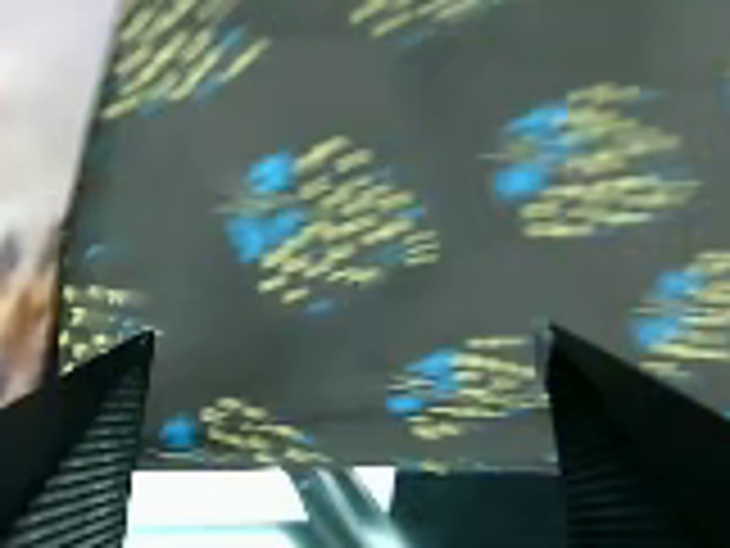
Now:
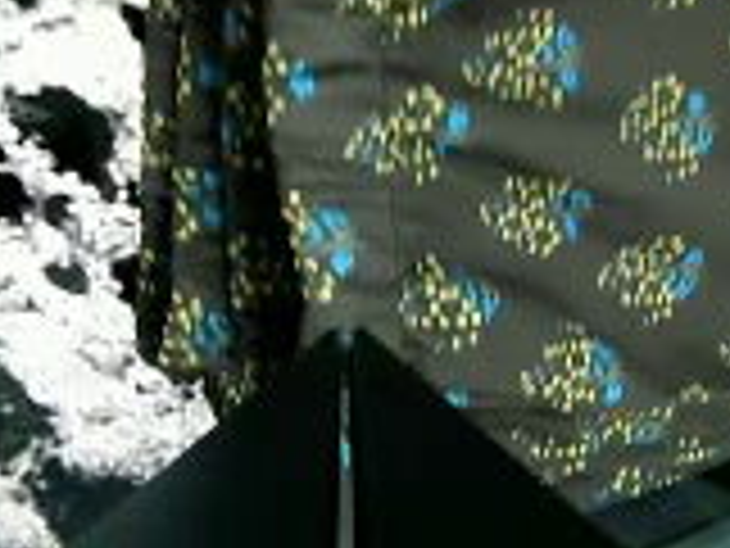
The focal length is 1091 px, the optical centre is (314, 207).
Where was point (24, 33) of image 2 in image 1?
out of view
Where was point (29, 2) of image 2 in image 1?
out of view
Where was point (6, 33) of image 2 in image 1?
out of view
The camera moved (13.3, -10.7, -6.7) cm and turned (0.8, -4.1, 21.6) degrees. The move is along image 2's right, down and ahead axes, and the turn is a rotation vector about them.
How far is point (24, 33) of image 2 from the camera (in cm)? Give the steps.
In image 1: out of view, so can't triangulate
Depth ≈ 26.2 cm
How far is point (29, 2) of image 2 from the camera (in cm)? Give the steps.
In image 1: out of view, so can't triangulate
Depth ≈ 26.1 cm
